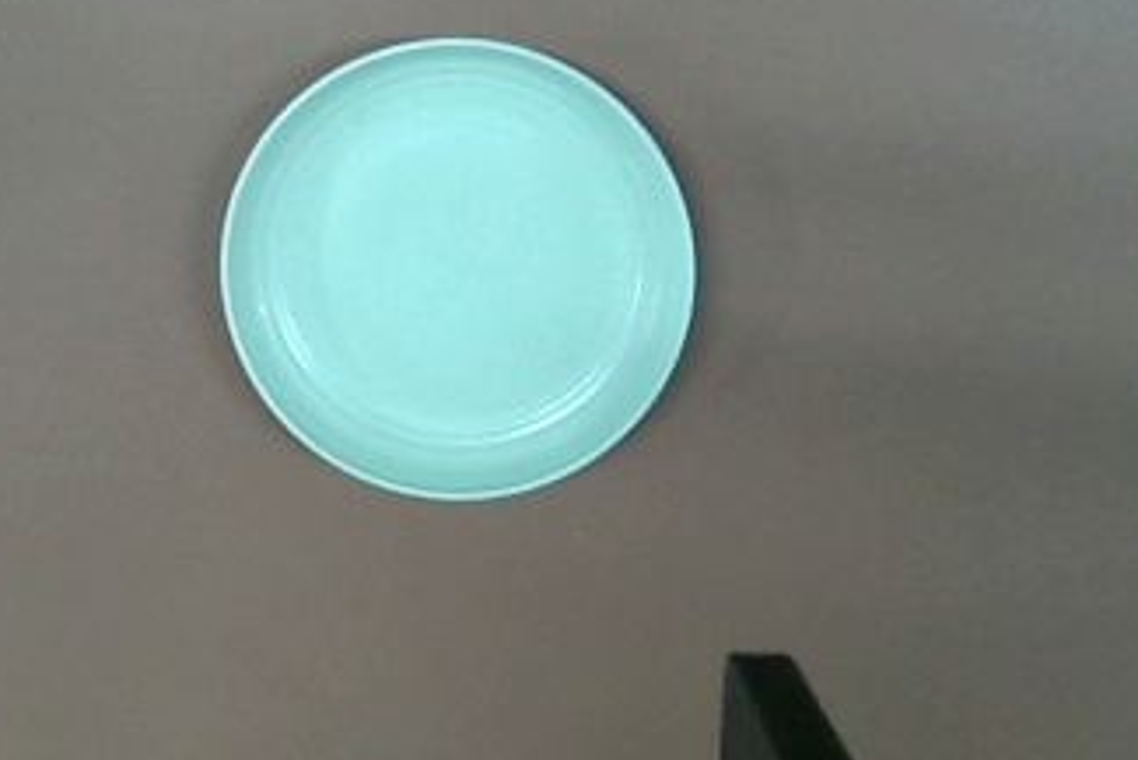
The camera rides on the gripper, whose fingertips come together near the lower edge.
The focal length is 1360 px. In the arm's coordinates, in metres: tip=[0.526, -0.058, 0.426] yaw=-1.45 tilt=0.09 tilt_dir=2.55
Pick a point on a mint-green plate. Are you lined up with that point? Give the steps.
Mint-green plate: at (456, 243)
Going straight down, the gripper lands at: (443, 206)
Offset right in the image ~ 0.005 m
Offset up in the image ~ -0.016 m
Image right, in the arm's axes = (cos(yaw), sin(yaw)) = (cos(-1.45), sin(-1.45)) = (0.121, -0.993)
Image up, in the arm's axes = (-sin(yaw), cos(yaw)) = (0.993, 0.121)
Move = offset right * image right + offset up * image up = 0.005 * (0.121, -0.993) + (-0.016) * (0.993, 0.121) = (-0.015, -0.007) m
Goal = tip + move = (0.526, -0.058) + (-0.015, -0.007) = (0.511, -0.065) m
Distance to move = sqrt((-0.015)**2 + (-0.007)**2) = 0.017 m
Lined up (within 0.02 m)? 0.017 < 0.02, so yes
